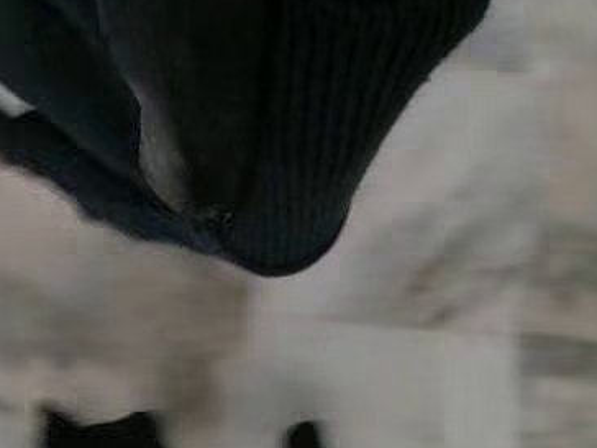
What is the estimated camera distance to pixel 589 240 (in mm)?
855

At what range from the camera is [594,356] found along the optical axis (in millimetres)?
909

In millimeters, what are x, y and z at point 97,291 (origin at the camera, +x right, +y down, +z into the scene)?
(-220, 72, 705)

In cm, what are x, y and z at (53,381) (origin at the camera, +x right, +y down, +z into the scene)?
(-27.6, 17.6, 72.0)

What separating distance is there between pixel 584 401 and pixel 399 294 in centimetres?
32.9

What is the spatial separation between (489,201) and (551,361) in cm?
24.9

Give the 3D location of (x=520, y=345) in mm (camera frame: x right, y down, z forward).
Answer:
(282, 154, 874)

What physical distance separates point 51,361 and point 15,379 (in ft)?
0.15

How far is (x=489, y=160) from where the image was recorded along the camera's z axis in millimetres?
791

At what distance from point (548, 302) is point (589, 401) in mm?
173

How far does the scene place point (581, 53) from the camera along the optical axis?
2.574ft

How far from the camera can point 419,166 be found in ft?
2.53

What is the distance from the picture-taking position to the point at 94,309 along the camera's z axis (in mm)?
709

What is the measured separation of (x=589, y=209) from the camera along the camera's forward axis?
0.84 metres

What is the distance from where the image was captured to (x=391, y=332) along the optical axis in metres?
0.82

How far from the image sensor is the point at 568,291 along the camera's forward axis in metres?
0.87

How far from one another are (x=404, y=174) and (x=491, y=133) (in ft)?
0.37

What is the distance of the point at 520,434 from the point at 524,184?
347 mm

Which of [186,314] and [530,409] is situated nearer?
[186,314]

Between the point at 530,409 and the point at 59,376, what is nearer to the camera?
the point at 59,376
